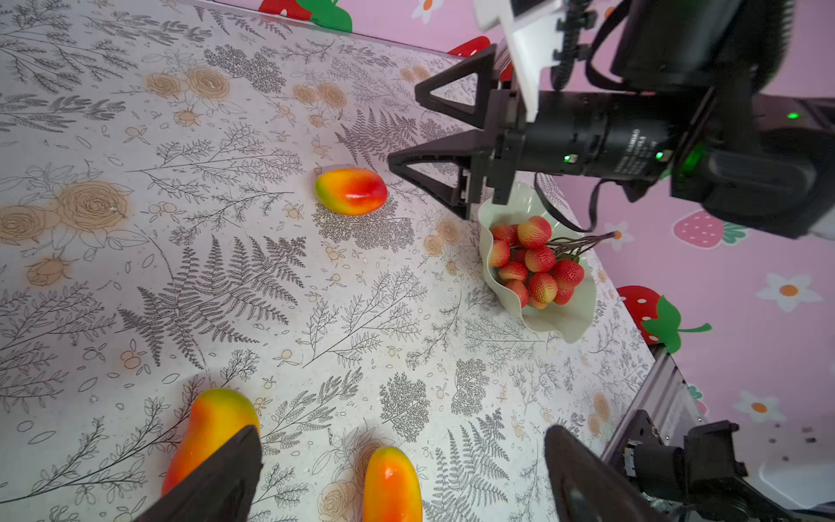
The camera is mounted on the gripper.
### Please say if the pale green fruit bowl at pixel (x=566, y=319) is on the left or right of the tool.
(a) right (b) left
(a) right

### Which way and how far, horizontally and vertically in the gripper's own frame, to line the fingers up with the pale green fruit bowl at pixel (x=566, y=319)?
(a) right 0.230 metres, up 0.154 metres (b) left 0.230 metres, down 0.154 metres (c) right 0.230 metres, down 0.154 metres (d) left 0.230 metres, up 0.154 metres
(c) right 0.230 metres, down 0.154 metres

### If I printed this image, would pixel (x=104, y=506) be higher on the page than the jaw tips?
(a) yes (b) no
(b) no

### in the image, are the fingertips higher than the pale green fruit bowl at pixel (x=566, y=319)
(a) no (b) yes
(a) no

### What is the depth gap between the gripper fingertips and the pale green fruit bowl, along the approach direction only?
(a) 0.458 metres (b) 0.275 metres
(b) 0.275 metres

